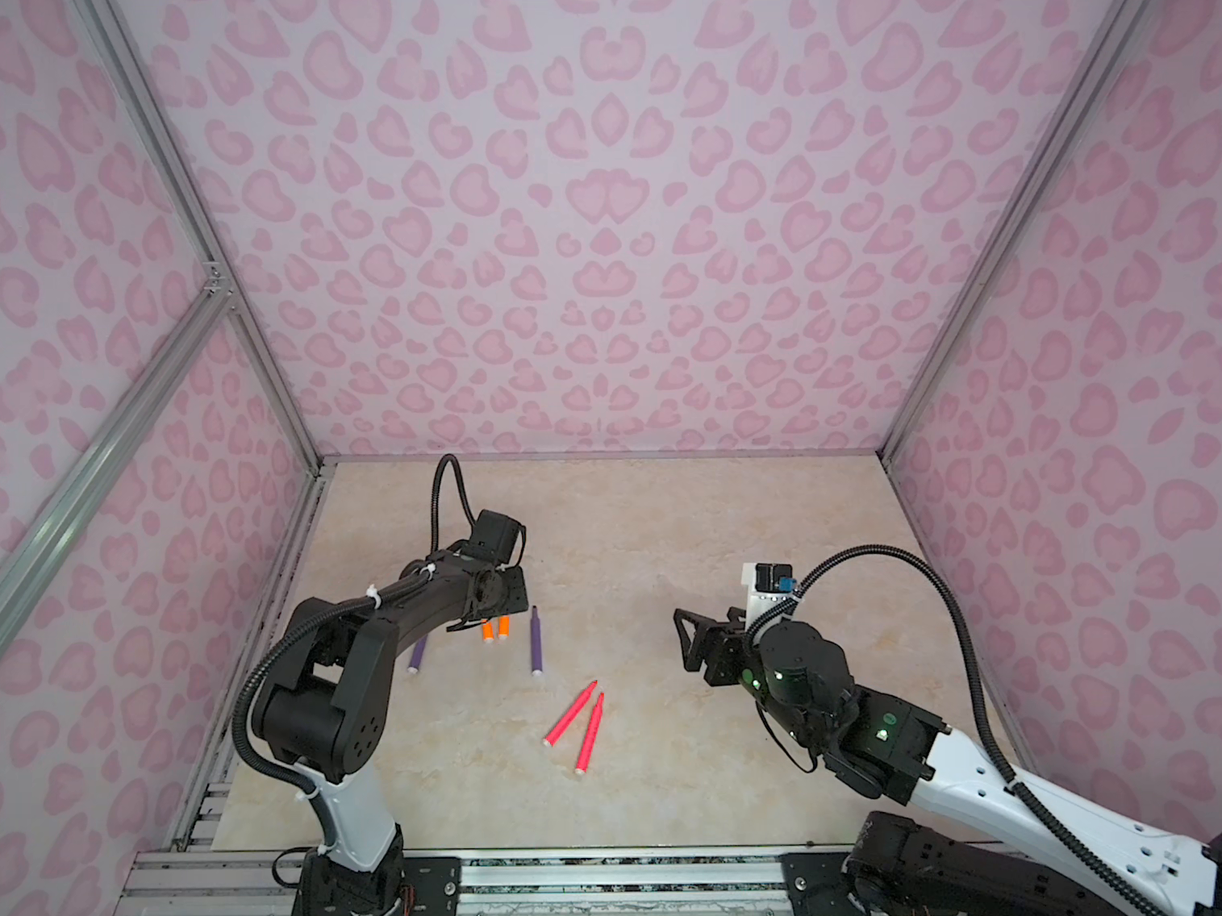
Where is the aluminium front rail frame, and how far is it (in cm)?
(637, 905), 73.9 cm
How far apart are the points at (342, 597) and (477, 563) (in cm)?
42.6
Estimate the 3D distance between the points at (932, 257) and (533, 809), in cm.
102.5
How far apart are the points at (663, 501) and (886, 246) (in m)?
0.549
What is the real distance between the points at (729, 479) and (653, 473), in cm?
15.2
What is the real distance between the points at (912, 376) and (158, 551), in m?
1.281
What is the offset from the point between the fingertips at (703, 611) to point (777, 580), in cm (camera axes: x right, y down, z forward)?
5.3, -5.3, -11.7
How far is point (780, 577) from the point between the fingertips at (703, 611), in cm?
14.0
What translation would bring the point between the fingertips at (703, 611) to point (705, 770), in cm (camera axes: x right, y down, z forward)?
2.2, 23.7, 8.8
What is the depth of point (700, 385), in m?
1.141
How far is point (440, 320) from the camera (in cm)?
103.2
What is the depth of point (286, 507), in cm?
118.7
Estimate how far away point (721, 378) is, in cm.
112.9
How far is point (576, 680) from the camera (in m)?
0.929
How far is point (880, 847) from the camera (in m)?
0.660
